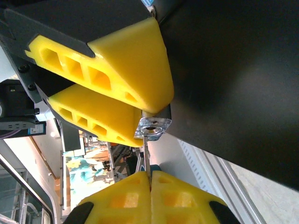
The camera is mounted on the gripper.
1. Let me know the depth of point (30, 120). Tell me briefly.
About 0.357 m.
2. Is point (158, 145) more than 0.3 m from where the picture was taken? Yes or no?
Yes
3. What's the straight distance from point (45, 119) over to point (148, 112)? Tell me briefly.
approx 0.382 m
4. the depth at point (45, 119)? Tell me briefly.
Its depth is about 0.393 m.
